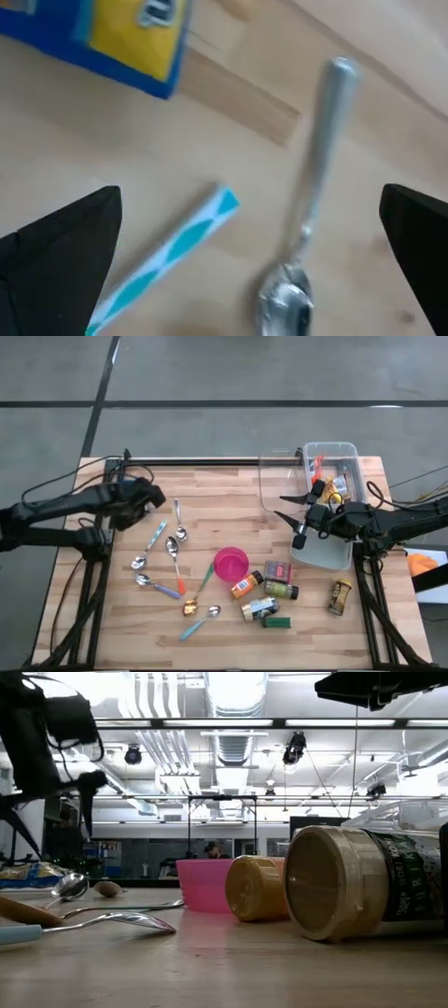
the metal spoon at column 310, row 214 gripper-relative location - right: 4.5 cm, down: 6.5 cm, forward: 9.7 cm
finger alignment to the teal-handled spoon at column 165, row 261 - left: 3.6 cm, down: 6.3 cm
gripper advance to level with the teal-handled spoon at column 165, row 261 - 4.9 cm
